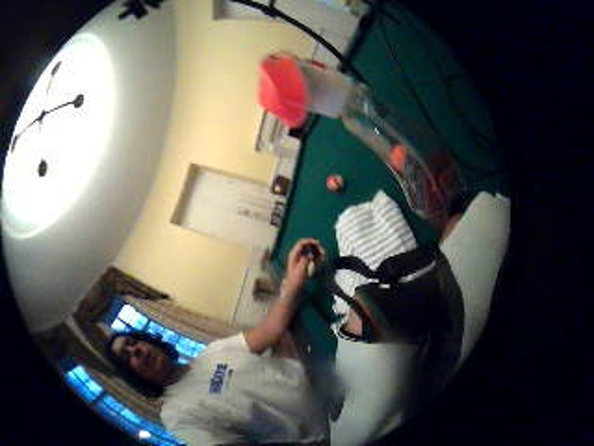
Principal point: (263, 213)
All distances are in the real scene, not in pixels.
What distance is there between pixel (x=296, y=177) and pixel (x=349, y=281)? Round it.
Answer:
1.0 m
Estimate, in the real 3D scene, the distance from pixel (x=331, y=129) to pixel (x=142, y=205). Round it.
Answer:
4.0 m
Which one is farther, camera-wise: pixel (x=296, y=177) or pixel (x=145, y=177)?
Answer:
pixel (x=145, y=177)
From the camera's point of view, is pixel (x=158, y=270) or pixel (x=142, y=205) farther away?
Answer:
pixel (x=142, y=205)
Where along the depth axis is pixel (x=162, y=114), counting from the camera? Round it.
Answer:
2.4 m
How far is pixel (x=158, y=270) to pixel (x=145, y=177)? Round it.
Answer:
2.2 m
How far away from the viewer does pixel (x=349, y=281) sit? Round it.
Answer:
0.2 m
